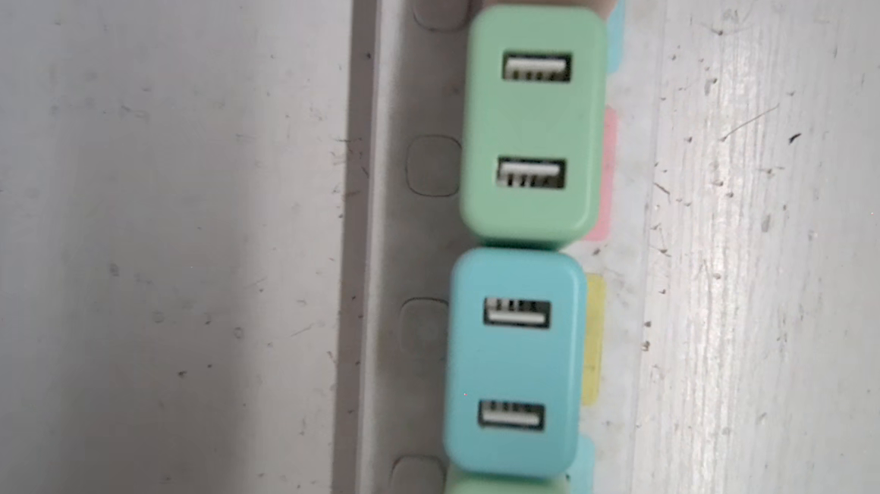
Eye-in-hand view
Query: I'm trying to figure out the layout here. Is the blue plug on the left or the right of the power strip in the photo?
Result: right
Query: Would getting the blue plug to the power strip involve moving it closer to the camera or farther from the camera?
Result: farther
Query: Is a finger opening of 60mm wide enough for the blue plug?
Result: yes
Query: Relative to where the power strip is in the frame, is the blue plug up or down?
Result: down
